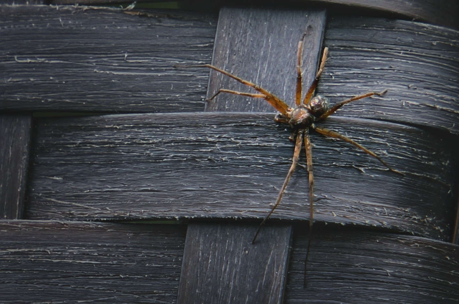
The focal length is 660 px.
Tell me how far into the scene the horizontal wooden slat at pixel (238, 172) sits, measured from the camera. In inches, please.

Approximately 3.7 in.

What's the distance to the surface at (440, 252) from the camera position, in inches?

About 3.6 in from the camera.

Camera-to-surface at (5, 243) range, in inches?

3.9 in from the camera.

I want to know how far the surface at (261, 183) is from the camera. In inches, please.

3.7 in.

what is distance of the surface at (385, 34) to the camera
In inches, please.

It's about 3.8 in away.

